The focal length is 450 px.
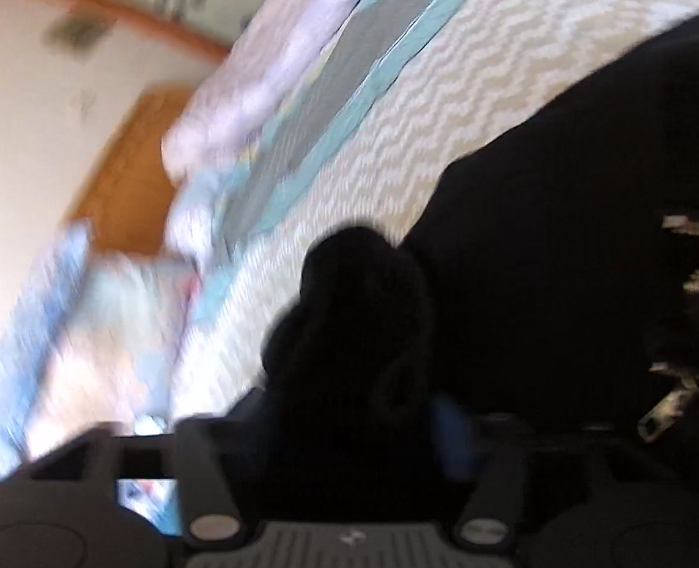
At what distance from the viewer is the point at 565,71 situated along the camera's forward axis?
0.20m

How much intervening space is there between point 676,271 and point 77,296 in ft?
3.62

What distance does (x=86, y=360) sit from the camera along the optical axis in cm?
86.2

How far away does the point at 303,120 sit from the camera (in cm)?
69.0

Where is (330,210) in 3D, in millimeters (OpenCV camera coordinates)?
(-18, -71, 441)

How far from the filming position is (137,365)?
2.919ft

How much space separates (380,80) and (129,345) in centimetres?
76.7

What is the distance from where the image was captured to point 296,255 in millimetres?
482

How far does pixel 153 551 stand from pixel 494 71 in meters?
0.31

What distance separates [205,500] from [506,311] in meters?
0.12

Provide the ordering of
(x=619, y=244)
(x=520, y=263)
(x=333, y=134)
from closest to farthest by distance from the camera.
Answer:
1. (x=619, y=244)
2. (x=520, y=263)
3. (x=333, y=134)

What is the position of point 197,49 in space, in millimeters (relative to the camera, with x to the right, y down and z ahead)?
(-820, -1265, 2137)

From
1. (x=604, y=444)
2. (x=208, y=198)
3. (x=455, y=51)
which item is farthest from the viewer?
(x=208, y=198)

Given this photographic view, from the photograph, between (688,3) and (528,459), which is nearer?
(528,459)

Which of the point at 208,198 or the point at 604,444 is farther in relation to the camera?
the point at 208,198

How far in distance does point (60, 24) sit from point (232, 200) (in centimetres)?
194.4

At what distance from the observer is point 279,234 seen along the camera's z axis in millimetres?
568

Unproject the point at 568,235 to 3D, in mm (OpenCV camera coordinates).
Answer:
(73, -16, 140)

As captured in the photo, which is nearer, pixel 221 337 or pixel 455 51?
pixel 455 51

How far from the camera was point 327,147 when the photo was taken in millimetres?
531

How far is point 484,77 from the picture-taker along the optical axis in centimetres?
27.8

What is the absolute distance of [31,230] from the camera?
1.31 m

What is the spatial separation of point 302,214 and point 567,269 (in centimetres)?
40.8
